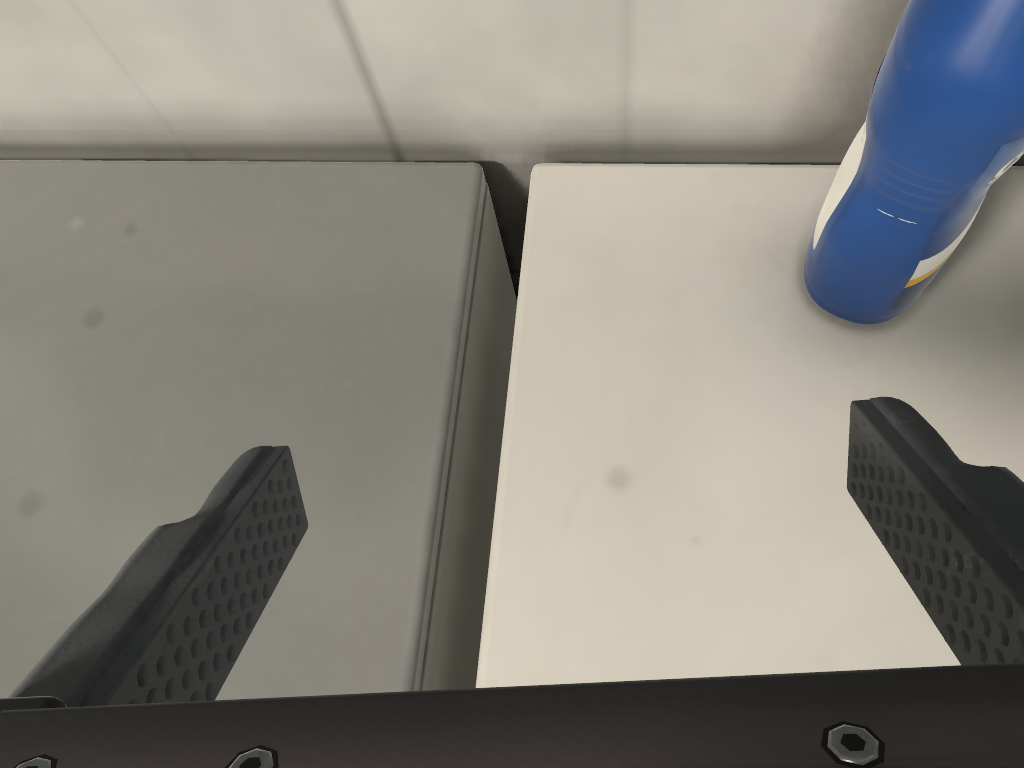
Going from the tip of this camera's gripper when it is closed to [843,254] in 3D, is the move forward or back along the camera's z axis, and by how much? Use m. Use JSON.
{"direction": "forward", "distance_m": 0.218}

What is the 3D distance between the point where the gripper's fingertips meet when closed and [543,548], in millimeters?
252

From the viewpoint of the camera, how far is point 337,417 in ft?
1.47

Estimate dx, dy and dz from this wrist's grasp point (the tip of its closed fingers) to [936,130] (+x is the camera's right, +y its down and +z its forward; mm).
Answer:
(142, -108, 126)

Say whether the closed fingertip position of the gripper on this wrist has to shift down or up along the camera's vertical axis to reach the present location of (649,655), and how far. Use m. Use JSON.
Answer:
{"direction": "down", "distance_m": 0.112}

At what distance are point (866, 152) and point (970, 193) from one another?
0.04 metres

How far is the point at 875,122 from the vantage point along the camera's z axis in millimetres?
315

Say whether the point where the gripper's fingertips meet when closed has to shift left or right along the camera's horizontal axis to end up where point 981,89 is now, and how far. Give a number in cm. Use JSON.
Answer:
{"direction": "right", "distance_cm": 14.7}

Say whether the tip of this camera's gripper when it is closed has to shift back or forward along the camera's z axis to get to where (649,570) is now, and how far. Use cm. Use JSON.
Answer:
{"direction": "forward", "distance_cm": 23.3}

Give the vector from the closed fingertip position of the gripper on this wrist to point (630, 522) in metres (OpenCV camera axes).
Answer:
(0.049, 0.053, 0.243)

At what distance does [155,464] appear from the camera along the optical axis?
17.70 inches

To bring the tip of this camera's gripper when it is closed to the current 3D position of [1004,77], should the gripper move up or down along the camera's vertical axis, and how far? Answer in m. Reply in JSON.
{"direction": "up", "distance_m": 0.118}

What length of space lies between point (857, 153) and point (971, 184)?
59mm

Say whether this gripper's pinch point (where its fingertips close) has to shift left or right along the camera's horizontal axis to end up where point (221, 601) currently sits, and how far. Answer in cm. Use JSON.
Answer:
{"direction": "left", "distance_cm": 5.8}

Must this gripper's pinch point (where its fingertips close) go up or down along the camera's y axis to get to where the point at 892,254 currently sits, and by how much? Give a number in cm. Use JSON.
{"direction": "up", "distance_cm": 7.6}

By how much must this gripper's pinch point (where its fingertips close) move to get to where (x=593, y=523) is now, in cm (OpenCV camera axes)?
(3.1, 5.4, 24.5)

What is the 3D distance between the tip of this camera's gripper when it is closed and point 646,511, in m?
0.26

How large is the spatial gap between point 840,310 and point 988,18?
0.18 meters

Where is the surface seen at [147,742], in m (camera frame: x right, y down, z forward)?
(-0.033, 0.033, 0.074)

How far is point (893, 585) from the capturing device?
37.9cm
